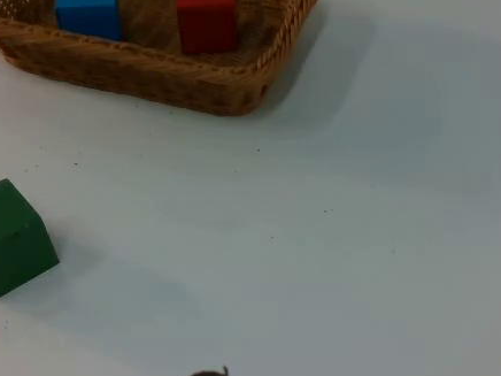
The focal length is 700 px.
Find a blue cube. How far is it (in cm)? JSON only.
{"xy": [87, 10], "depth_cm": 59.0}
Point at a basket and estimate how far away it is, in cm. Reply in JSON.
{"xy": [5, 1], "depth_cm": 63.5}
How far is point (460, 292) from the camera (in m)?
0.47
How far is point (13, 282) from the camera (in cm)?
47.3
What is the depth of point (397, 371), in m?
0.43
